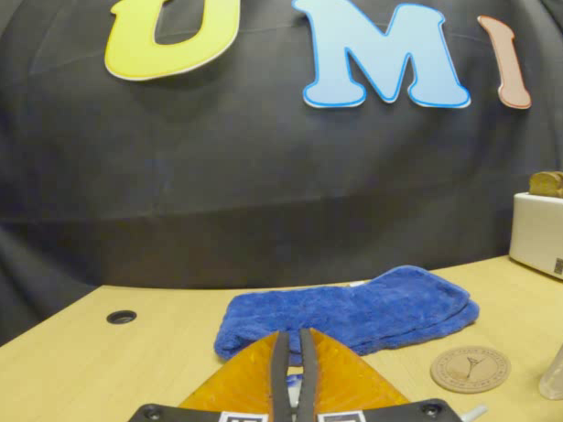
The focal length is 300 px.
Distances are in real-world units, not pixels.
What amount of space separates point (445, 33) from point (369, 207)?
0.54 m

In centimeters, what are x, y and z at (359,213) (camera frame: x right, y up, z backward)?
(15.5, -0.7, -57.0)

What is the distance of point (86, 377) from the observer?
0.812ft

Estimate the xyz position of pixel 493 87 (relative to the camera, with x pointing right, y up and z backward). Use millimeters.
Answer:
(530, 348, -527)

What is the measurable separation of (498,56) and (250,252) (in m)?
0.85

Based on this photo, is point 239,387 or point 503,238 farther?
point 503,238

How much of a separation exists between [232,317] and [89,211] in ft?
1.34

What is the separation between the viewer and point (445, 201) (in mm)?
571

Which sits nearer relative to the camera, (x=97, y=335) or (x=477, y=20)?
(x=97, y=335)

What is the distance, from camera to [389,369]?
0.922 ft

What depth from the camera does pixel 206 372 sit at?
0.30m

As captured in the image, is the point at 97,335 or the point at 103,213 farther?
the point at 103,213

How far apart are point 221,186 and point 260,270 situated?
204 mm

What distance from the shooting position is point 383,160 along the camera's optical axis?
21.96 inches

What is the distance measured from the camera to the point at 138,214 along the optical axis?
0.55 metres

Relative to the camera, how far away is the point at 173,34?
1.660 feet

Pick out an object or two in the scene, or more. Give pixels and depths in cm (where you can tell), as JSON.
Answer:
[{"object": "round coaster", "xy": [471, 369], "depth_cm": 22.7}, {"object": "lid", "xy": [293, 387]}, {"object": "folded blue towel", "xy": [351, 309], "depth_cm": 39.3}]

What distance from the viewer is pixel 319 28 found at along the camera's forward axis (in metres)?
0.52
